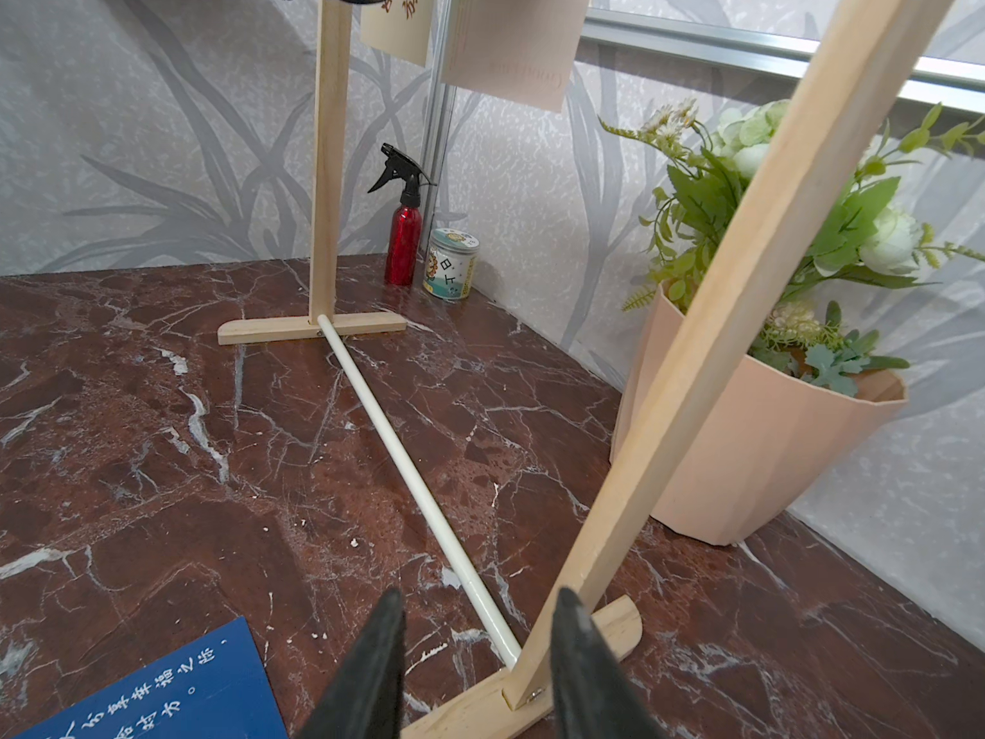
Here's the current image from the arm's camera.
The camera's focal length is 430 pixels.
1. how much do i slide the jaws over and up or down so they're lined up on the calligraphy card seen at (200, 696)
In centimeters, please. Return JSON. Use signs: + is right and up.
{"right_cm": -14.9, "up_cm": -16.8}
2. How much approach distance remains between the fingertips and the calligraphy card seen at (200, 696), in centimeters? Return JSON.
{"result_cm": 6.8}
